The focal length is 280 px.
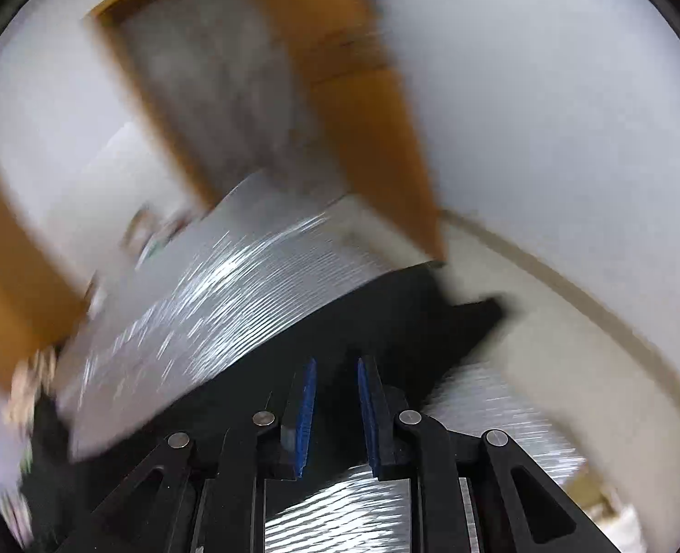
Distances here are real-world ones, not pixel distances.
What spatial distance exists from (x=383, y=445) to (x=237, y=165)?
178.9 cm

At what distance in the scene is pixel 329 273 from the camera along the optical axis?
0.925 feet

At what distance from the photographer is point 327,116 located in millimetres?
1310

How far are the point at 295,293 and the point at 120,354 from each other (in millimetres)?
345

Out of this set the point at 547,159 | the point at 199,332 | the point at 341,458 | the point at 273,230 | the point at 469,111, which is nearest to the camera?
the point at 341,458

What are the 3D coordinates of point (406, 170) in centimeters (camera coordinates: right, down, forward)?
(23.4, -37.7, 93.4)

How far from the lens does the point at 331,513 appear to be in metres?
0.13

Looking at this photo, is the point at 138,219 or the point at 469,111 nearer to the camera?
the point at 469,111

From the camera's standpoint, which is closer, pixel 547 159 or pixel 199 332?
pixel 199 332

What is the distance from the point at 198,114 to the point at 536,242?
179.1cm

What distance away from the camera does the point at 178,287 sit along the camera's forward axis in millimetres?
412

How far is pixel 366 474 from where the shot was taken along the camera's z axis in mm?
139

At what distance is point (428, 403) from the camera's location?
15.6cm

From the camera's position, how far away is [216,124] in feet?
4.54

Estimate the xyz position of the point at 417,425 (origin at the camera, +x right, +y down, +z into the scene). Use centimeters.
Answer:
(2.3, 4.3, 7.2)

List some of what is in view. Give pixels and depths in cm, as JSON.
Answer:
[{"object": "garment", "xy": [385, 314], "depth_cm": 21.8}]

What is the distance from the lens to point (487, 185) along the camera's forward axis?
928mm

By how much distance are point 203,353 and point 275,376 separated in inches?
4.32
